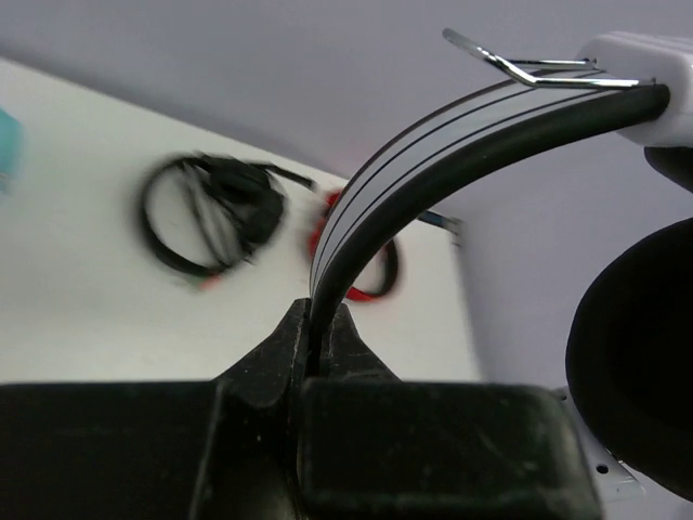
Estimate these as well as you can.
Depth of pixel (536,163) from the viewer (cm)?
Roughly 76.9cm from the viewpoint.
Do you think pixel (610,316) or pixel (269,196) is closer to the camera?
It's pixel (610,316).
Let me know the depth of pixel (559,205). In cm, please.
Depth: 83.5cm.
distance pixel (559,205) and pixel (536,163)
In cm, please.
Looks like 12.1cm.
